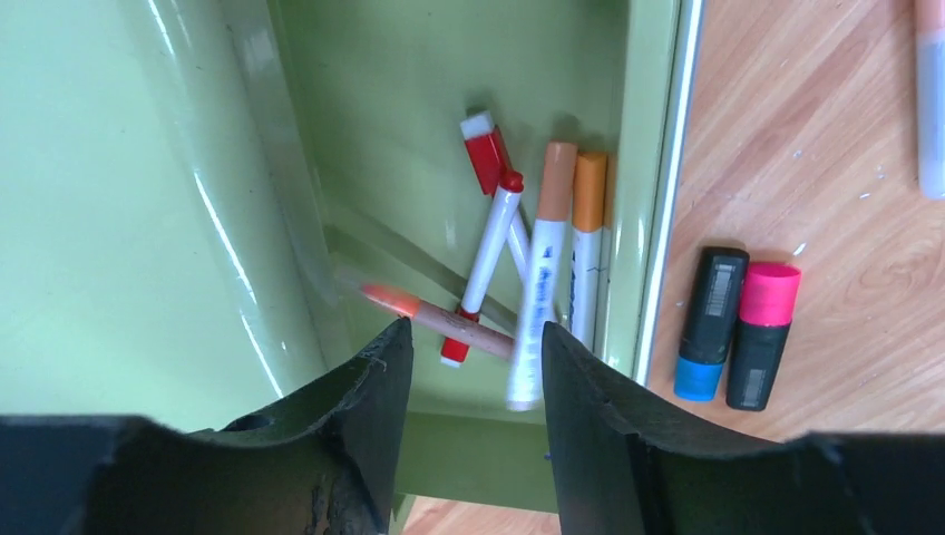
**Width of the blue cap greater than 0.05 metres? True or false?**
False

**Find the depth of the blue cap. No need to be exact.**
0.30 metres

